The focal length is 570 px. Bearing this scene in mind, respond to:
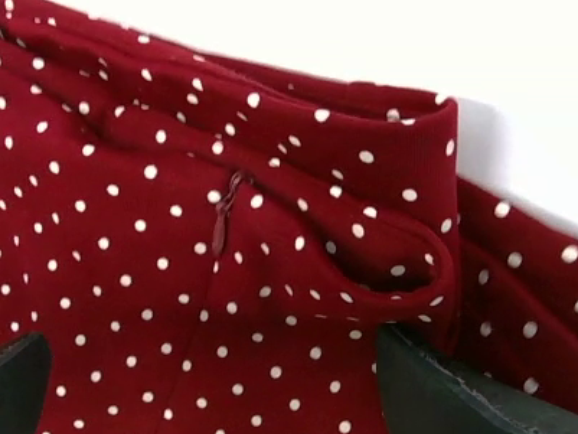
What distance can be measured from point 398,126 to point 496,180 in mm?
36

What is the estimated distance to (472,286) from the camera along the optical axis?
5.18 inches

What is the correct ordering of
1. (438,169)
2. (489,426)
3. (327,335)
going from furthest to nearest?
(327,335), (438,169), (489,426)

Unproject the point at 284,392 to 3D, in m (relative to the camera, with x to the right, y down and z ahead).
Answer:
(-0.001, 0.047, 0.150)

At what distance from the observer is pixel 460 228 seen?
0.440 feet

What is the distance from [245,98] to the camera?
5.32 inches

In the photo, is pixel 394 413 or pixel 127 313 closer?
pixel 394 413

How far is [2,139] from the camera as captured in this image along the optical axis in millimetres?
167

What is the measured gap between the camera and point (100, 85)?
0.159 metres

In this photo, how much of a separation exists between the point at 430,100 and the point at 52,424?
0.150 metres

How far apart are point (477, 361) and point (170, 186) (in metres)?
0.086

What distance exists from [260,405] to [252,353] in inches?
0.59

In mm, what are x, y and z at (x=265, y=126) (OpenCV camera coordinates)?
(-6, -21, 135)

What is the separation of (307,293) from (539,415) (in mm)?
61

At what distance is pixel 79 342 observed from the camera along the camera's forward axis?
0.168 metres

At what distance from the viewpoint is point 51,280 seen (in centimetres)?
16.9

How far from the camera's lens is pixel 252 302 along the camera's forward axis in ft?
0.484

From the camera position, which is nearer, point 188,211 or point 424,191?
point 424,191

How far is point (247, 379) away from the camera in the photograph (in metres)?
0.153

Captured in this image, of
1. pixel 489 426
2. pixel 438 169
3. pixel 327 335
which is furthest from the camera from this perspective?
pixel 327 335

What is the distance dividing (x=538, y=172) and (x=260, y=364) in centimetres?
8.3

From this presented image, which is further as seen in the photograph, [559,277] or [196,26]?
[196,26]

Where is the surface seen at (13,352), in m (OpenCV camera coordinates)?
(-0.061, 0.030, 0.119)
